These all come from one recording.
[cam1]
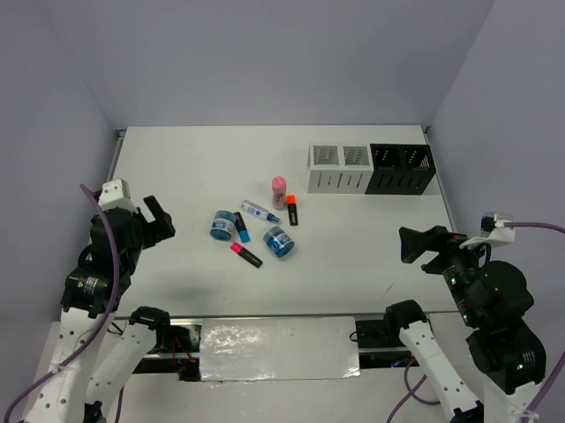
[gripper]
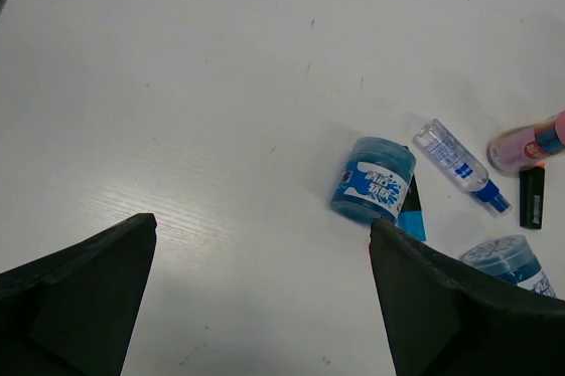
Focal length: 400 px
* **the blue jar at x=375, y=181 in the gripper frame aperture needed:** 0.062 meters
